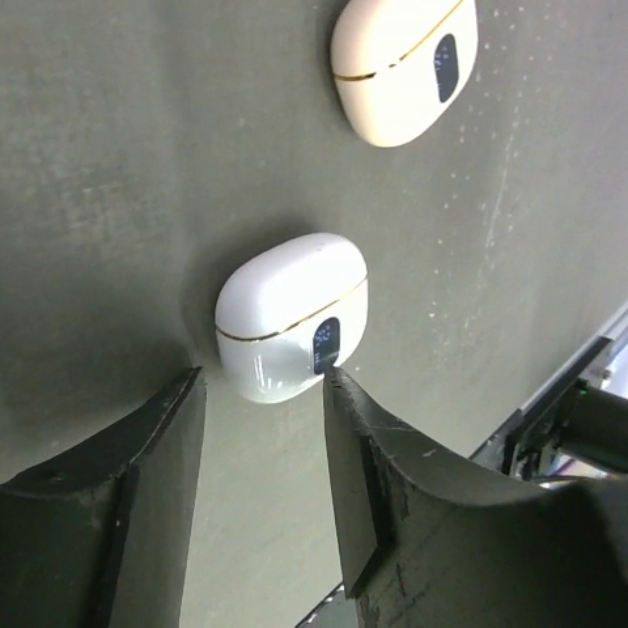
How much further along its pointing direction must the tool tip go to reach the level of the charging case seen at column 293, row 306, in cm?
0.9
Give the horizontal offset in the image from the fingertips to the charging case seen at column 293, row 306. (in cm) Count right as positive.
+0.9
